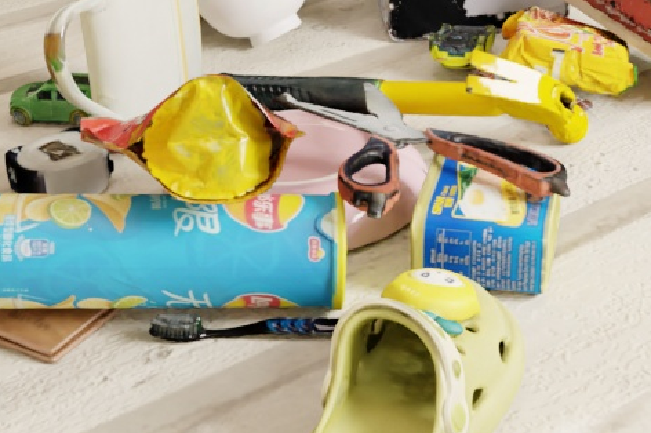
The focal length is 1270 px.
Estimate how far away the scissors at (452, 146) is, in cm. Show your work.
Edges: (277, 98), (568, 193)
Actual size parallel to the image plane ≈ 19.5 cm
Size in the image = √((568 − 277)² + (193 − 98)²) = 306 px
Distance = focal length × actual size ÷ size in the image = 1270 × 19.5 ÷ 306 = 80.9 cm
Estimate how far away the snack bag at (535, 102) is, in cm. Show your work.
Edges: (467, 76), (588, 121)
Actual size parallel to the image plane ≈ 10.3 cm
Size in the image = √((588 − 467)² + (121 − 76)²) = 129 px
Distance = focal length × actual size ÷ size in the image = 1270 × 10.3 ÷ 129 = 101.4 cm
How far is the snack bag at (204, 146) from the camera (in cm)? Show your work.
Edges: (81, 133), (300, 133)
Actual size parallel to the image plane ≈ 13.8 cm
Size in the image = 300 − 81 = 219 px
Distance = focal length × actual size ÷ size in the image = 1270 × 13.8 ÷ 219 = 80.0 cm
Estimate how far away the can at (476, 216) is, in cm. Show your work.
Edges: (414, 210), (554, 252)
Actual size parallel to the image plane ≈ 9.2 cm
Size in the image = √((554 − 414)² + (252 − 210)²) = 146 px
Distance = focal length × actual size ÷ size in the image = 1270 × 9.2 ÷ 146 = 80.0 cm
